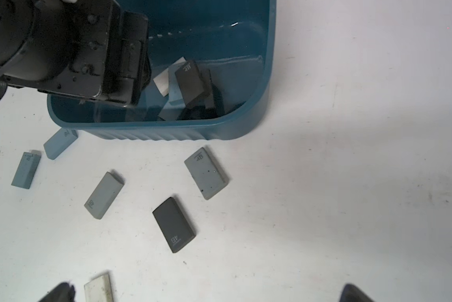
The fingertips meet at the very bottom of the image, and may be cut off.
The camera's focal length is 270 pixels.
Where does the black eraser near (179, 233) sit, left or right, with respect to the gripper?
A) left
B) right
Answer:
A) left
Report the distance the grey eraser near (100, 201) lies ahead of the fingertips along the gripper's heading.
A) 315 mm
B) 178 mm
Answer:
B) 178 mm
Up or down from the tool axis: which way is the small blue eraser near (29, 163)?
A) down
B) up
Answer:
A) down
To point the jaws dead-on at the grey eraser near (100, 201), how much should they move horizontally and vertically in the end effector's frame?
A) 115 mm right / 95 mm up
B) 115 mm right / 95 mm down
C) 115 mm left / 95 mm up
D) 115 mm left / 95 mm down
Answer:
D) 115 mm left / 95 mm down
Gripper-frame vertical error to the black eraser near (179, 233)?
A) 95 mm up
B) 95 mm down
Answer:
B) 95 mm down
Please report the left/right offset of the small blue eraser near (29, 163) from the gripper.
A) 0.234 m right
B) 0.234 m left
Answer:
B) 0.234 m left
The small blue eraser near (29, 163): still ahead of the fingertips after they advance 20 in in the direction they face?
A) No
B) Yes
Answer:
A) No
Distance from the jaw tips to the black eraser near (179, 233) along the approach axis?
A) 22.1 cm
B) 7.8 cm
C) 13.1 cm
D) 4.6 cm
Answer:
C) 13.1 cm
